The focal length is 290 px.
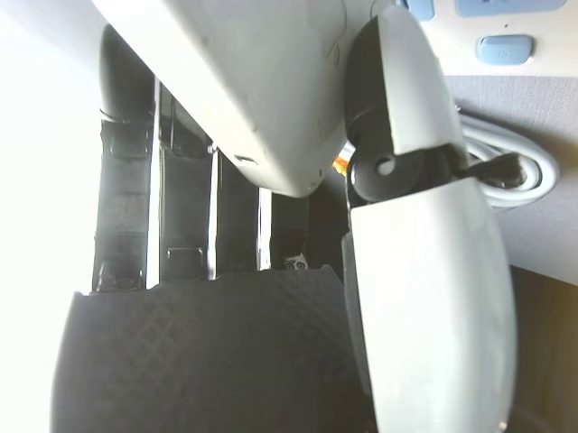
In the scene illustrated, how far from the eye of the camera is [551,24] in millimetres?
93

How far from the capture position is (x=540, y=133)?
0.19m

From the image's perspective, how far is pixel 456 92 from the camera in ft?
0.62

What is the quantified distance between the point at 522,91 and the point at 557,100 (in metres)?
0.02

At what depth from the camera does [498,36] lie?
0.348ft

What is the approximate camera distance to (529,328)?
0.47 meters

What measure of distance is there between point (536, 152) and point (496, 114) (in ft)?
0.12

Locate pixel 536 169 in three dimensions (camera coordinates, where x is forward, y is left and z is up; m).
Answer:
(0.193, -0.172, 0.045)

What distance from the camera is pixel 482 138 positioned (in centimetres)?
18.9

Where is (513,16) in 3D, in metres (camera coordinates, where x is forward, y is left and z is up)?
(0.097, -0.081, 0.078)

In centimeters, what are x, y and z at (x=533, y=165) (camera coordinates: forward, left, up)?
(19.2, -17.0, 4.7)

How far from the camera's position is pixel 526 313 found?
0.48m

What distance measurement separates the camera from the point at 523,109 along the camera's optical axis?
0.584 ft

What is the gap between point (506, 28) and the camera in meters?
0.10
